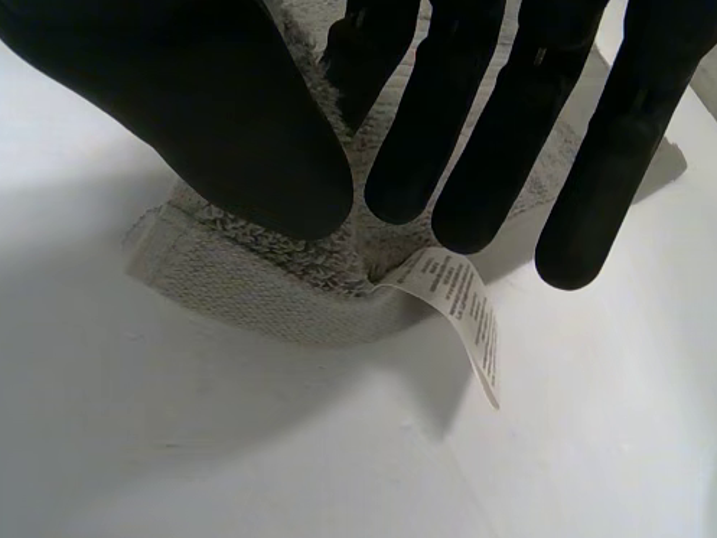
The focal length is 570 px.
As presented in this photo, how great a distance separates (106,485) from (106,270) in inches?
2.01

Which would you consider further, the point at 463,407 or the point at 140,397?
the point at 463,407

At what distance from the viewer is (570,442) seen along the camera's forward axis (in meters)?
0.193

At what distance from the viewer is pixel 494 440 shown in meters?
0.176

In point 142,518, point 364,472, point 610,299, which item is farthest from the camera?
point 610,299

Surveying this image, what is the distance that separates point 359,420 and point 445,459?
29mm

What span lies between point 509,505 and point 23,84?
0.183 meters

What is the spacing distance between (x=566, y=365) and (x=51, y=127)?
0.186m

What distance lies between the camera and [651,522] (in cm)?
19.6

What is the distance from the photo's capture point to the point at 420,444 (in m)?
0.161

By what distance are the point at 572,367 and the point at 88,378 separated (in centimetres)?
16.6

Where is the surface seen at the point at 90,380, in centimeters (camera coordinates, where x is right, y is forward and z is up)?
(-6.0, 13.0, -2.5)

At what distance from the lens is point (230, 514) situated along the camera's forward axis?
0.427ft

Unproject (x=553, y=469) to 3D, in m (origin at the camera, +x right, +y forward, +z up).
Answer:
(0.064, 0.183, -0.066)

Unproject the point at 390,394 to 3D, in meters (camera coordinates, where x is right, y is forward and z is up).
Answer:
(0.009, 0.163, -0.036)

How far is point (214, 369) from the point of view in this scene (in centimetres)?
14.3

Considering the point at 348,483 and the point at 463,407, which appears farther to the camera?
the point at 463,407

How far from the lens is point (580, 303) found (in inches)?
9.38

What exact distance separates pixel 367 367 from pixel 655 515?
5.04 inches

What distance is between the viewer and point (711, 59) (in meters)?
0.549

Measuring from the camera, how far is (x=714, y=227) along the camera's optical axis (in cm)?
38.8

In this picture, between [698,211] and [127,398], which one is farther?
[698,211]

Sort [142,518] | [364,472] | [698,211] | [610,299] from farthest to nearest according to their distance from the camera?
[698,211] > [610,299] > [364,472] > [142,518]
